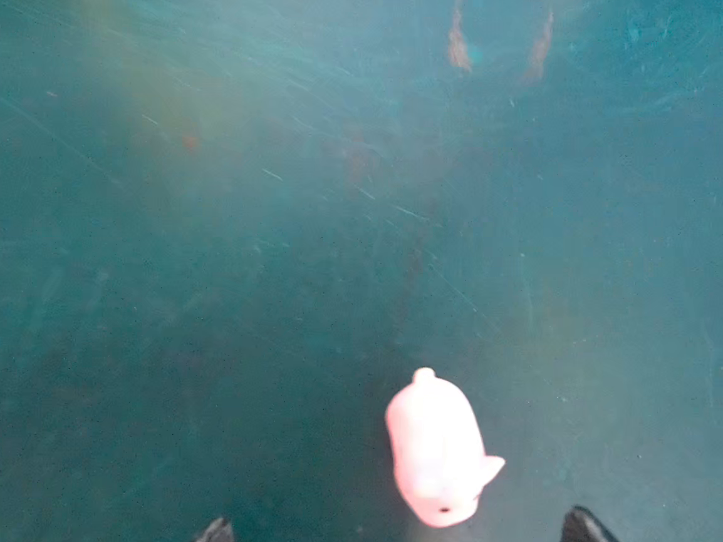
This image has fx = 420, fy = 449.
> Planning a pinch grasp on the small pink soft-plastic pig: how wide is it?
around 0.035m
